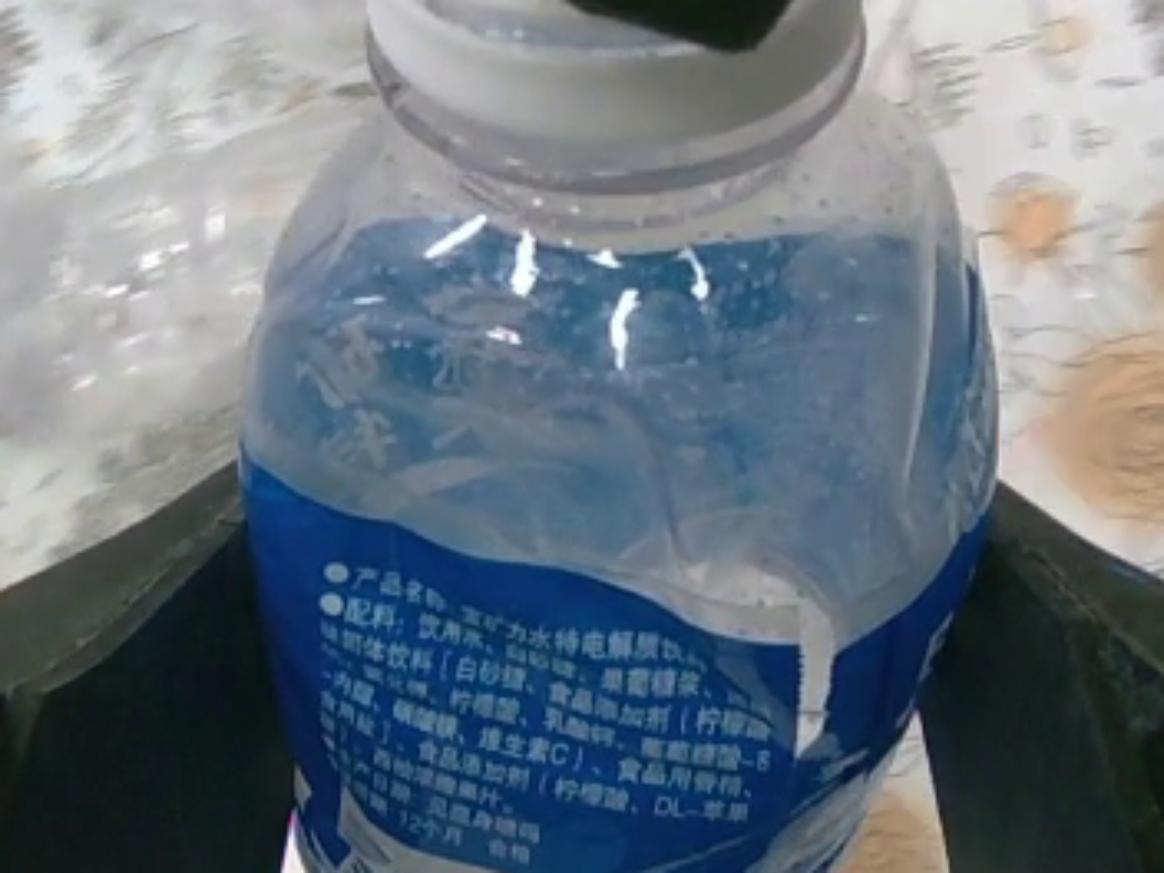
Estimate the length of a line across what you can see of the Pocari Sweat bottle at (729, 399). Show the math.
Actual span ≈ 5.9 cm
Endpoints: (256, 340), (994, 433)
Span in the image = sqrt((994 - 256)^2 + (433 - 340)^2) = 744 px
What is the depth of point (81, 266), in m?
0.385
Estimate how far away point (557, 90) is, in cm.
7.9
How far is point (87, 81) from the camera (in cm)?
41.2
